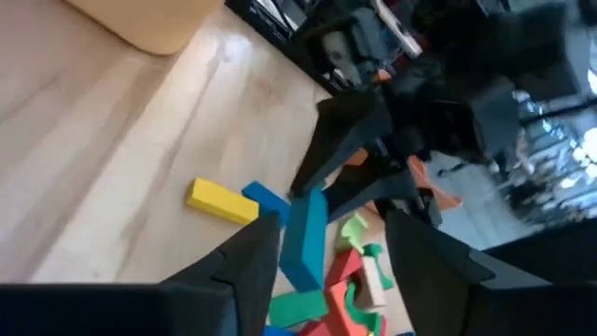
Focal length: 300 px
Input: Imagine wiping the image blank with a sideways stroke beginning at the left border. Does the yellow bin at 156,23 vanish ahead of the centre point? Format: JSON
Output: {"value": "yes"}
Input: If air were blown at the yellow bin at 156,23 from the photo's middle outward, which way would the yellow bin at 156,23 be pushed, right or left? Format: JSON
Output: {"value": "left"}
